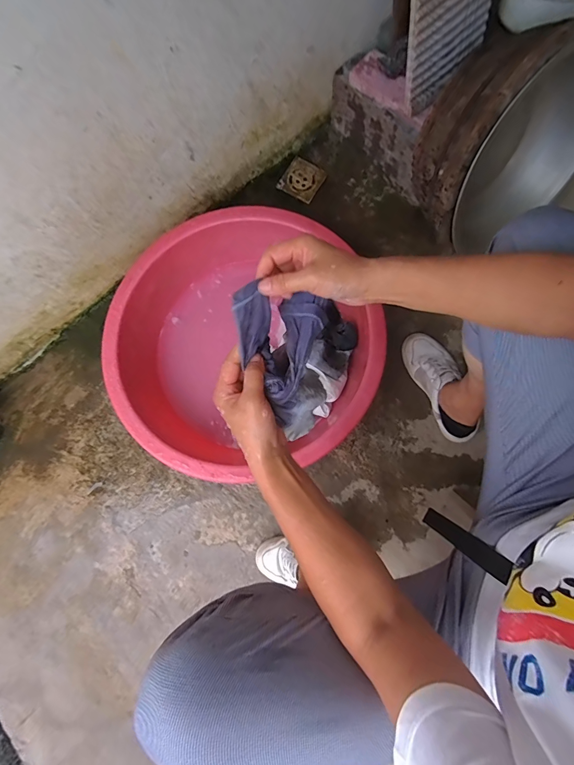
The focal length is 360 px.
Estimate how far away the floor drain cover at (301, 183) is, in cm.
88.3
